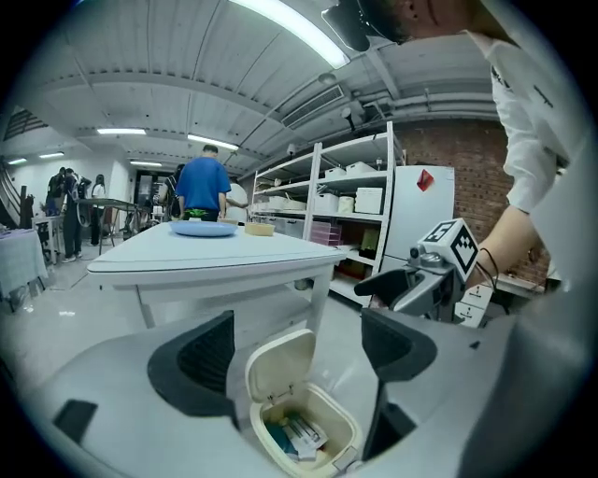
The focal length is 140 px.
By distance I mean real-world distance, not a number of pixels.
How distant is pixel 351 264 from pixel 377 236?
649mm

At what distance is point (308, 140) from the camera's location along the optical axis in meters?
2.58

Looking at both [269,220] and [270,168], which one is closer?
[269,220]

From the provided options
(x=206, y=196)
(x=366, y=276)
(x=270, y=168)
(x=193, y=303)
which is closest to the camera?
(x=193, y=303)

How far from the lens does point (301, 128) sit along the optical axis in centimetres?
218.9

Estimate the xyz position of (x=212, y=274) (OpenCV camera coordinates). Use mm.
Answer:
(-130, 53, 197)

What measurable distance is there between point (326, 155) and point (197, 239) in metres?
2.00

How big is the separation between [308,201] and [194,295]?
1826 millimetres

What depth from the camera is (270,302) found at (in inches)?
18.48

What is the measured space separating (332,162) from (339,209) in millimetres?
961

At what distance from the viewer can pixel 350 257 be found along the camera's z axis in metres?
1.43

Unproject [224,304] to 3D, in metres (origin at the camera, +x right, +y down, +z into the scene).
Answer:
(-0.234, 0.210, 0.407)

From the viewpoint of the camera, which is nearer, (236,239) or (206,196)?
(236,239)

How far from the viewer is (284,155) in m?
3.54

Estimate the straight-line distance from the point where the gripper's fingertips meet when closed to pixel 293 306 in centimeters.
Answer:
40.1

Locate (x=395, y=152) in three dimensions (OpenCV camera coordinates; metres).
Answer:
(1.174, -1.047, 1.305)

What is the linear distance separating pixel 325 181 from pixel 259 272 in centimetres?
172.8

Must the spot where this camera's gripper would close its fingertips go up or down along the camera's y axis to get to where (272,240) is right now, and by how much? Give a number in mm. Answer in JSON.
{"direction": "up", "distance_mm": 54}

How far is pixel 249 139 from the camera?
10.511 feet

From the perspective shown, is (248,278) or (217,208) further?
(217,208)

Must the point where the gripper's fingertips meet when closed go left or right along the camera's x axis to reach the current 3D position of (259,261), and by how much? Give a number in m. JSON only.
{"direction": "left", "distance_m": 0.079}

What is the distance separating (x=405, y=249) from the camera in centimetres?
105.3

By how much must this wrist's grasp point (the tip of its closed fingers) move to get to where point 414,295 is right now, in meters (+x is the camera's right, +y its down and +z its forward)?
(0.131, 0.011, 0.021)

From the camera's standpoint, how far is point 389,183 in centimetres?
110.5

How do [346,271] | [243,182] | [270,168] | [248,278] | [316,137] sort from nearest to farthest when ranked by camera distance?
1. [248,278]
2. [346,271]
3. [316,137]
4. [270,168]
5. [243,182]

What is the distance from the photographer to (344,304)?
60.14 inches

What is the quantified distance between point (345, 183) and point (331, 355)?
1.80 m
